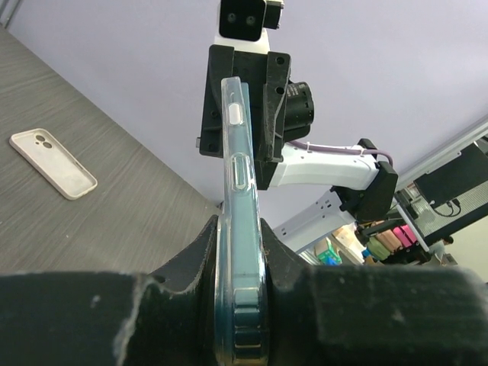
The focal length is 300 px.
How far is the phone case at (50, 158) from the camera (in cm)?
52.5
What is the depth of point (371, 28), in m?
0.671
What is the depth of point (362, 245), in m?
1.526
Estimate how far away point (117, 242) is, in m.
0.547
